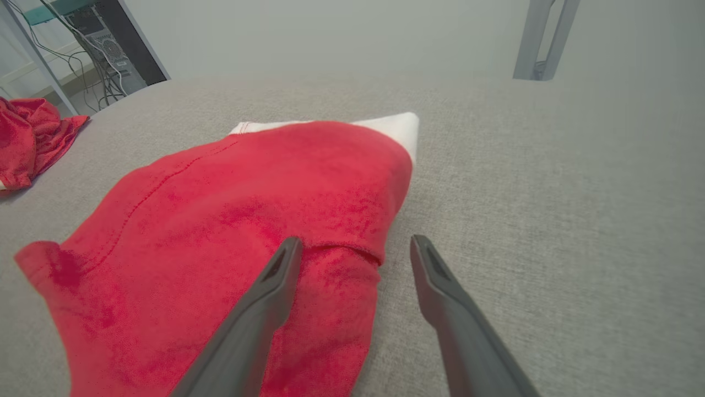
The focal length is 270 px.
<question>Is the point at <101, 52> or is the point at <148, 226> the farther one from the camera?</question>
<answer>The point at <101, 52>.</answer>
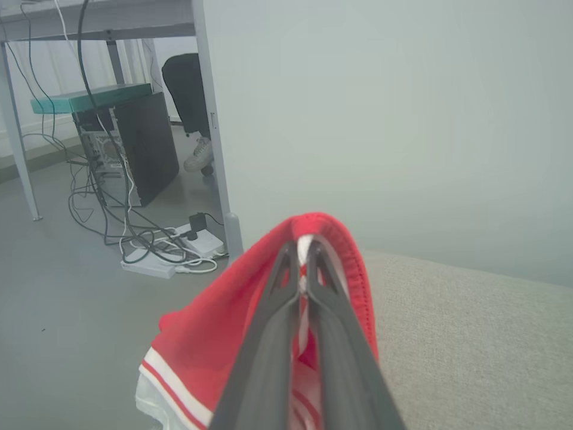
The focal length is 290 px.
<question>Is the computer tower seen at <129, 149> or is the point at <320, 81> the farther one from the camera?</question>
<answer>The computer tower seen at <129, 149>.</answer>
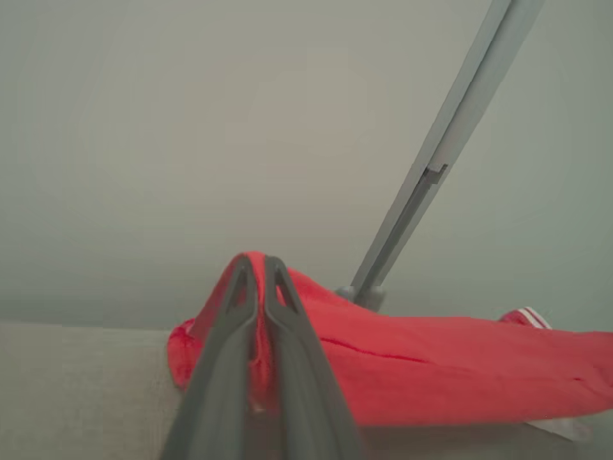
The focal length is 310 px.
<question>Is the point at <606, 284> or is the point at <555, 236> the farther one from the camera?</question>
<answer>The point at <606, 284>.</answer>
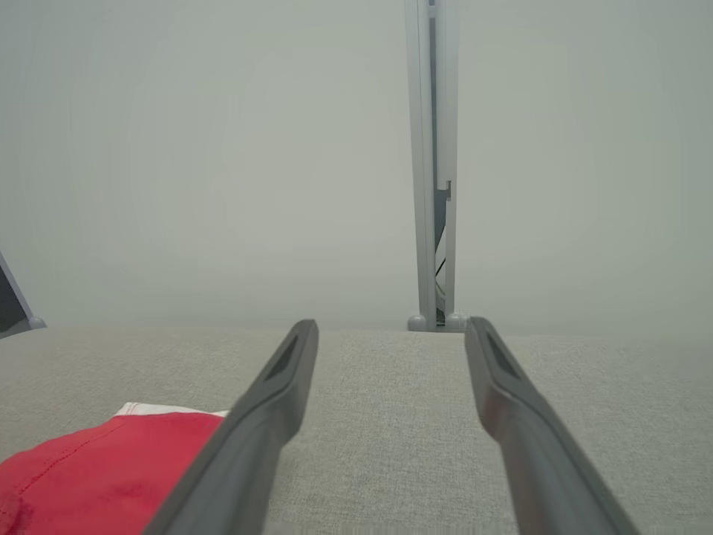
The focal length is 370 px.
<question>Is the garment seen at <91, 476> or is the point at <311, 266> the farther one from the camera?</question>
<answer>The point at <311, 266>.</answer>
